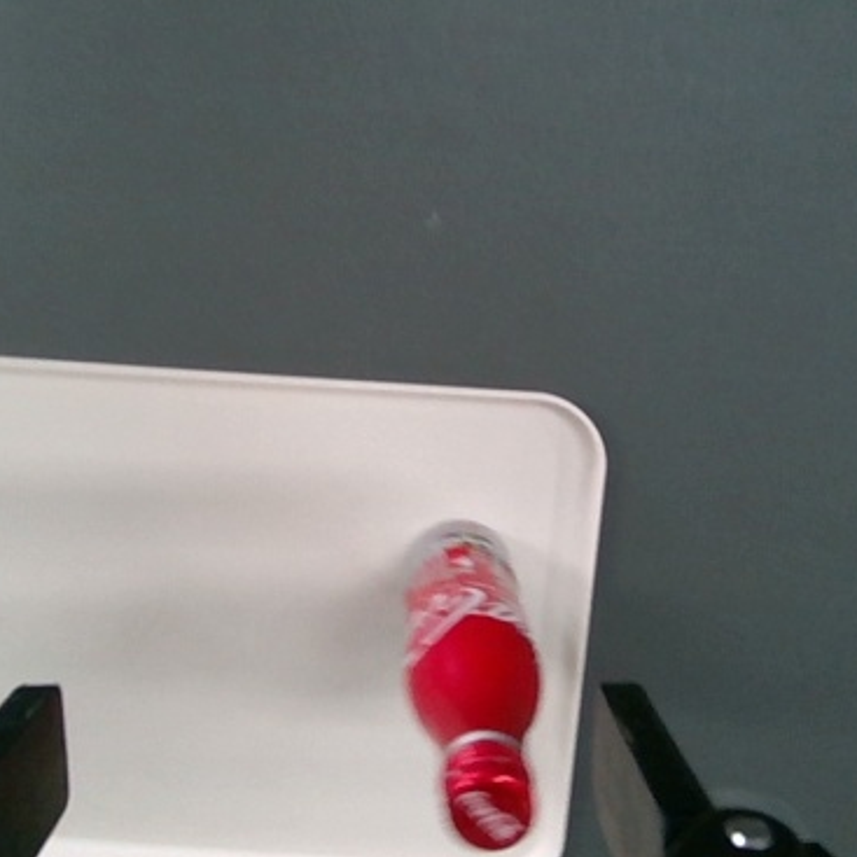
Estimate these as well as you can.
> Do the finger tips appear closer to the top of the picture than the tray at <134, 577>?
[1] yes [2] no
2
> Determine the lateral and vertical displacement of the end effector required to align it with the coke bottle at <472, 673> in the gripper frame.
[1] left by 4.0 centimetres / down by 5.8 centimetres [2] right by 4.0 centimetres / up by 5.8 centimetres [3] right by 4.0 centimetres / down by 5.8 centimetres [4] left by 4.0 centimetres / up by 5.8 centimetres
3
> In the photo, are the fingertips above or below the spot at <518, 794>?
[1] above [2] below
1
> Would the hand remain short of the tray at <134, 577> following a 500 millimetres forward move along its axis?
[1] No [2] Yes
1
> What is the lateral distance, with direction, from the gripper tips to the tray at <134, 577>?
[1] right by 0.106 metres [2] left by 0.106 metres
2
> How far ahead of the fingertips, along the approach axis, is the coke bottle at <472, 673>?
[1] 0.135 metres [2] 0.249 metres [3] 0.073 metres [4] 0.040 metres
1
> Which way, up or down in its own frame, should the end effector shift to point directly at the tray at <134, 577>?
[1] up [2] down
2
